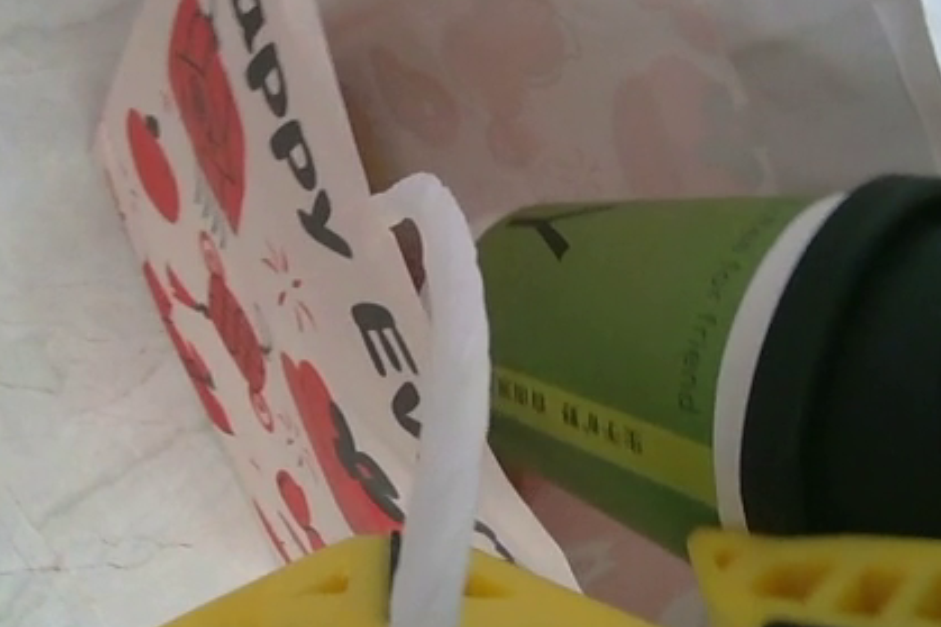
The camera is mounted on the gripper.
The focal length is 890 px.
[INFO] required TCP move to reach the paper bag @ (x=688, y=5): 7.9 centimeters right; 2.8 centimeters up; 17.7 centimeters forward
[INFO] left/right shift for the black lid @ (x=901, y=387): 7.5 centimeters right
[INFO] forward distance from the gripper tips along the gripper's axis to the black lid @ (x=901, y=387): 4.2 centimeters
